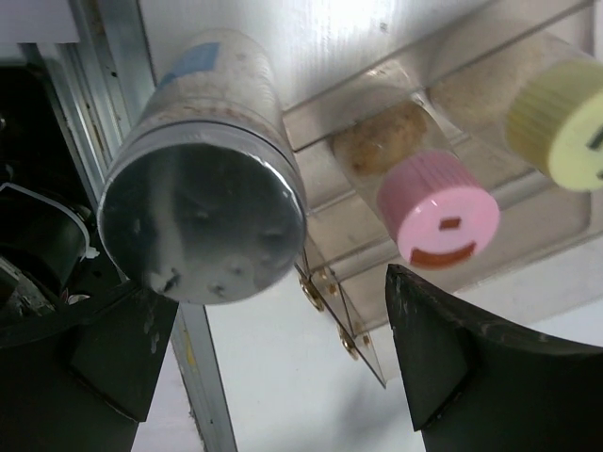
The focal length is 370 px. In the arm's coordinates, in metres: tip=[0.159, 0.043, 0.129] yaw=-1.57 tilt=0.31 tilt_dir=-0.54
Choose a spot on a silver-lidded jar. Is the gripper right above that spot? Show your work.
Silver-lidded jar: at (202, 218)
Spot straight below the gripper: (257, 150)
Offset right in the picture: about -0.024 m
Offset up in the picture: about 0.045 m, ignoring height (the point only appears below the landing spot because of the viewpoint)
Picture right, in the arm's axes = (cos(yaw), sin(yaw)) = (cos(-1.57), sin(-1.57)) = (0.001, -1.000)
Picture up, in the arm's axes = (-sin(yaw), cos(yaw)) = (1.000, 0.001)
Move = offset right * picture right + offset up * picture up = -0.024 * (0.001, -1.000) + 0.045 * (1.000, 0.001) = (0.045, 0.024) m
New position = tip + move = (0.159, 0.043) + (0.045, 0.024) = (0.204, 0.067) m
Distance to move = sqrt(0.045^2 + 0.024^2) = 0.051 m
Lined up (within 0.02 m)? 0.051 >= 0.02, so no
